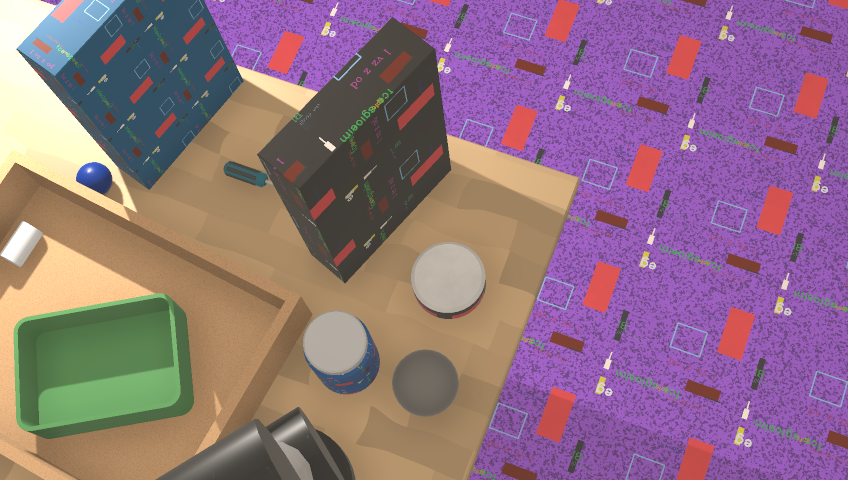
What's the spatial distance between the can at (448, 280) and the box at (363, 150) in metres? approx. 0.23 meters
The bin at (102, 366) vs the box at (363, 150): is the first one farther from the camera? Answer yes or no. yes
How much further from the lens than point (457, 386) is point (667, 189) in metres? approx. 0.95 meters
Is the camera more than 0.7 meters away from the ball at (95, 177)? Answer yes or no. yes
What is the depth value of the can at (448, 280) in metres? approx. 1.24 meters
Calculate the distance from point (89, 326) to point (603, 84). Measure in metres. approx. 1.28 meters
